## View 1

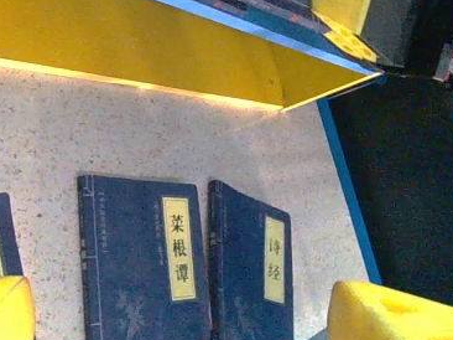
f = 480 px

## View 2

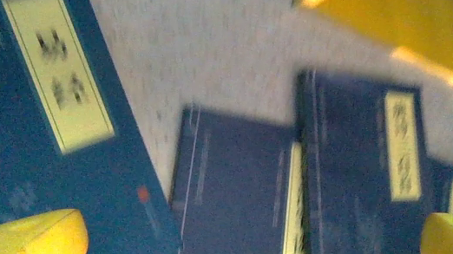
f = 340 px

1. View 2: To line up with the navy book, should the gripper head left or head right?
left
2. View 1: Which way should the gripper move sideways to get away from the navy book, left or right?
right
